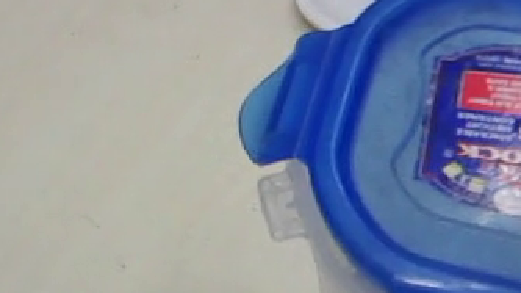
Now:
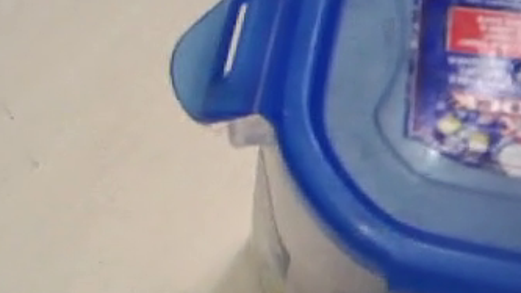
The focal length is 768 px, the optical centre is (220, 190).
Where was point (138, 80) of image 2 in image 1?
[202, 179]
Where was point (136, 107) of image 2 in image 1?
[204, 204]
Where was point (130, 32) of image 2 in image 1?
[190, 135]
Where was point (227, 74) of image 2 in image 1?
moved
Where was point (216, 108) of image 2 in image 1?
moved
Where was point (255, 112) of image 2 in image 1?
moved
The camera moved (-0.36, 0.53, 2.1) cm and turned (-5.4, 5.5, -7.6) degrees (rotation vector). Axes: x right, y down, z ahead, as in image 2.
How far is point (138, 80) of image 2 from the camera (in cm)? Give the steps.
Match in image 1: (202, 179)
Lens distortion: small
With the camera's turn undone = (202, 179) rotated by (5.4, -5.5, 7.6) degrees = (134, 99)
Disparity in y = 99 - 80 = 19 px
Pixels from centre = 99 - 190 = -91 px
Depth = (focal length * move down - pixels from centre * move ahead) / disparity = (768 * 0.53 - (-91) * 2.1) / 19 = (407.04 - (-191.1)) / 19 = 598.14 / 19 = 31.5 cm
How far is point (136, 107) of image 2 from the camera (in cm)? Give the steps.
Match in image 1: (204, 204)
Lens distortion: small
With the camera's turn undone = (204, 204) rotated by (5.4, -5.5, 7.6) degrees = (133, 124)
Disparity in y = 124 - 107 = 17 px
Pixels from centre = 124 - 190 = -66 px
Depth = (focal length * move down - pixels from centre * move ahead) / disparity = (768 * 0.53 - (-66) * 2.1) / 17 = (407.04 - (-138.6)) / 17 = 545.64 / 17 = 32.1 cm
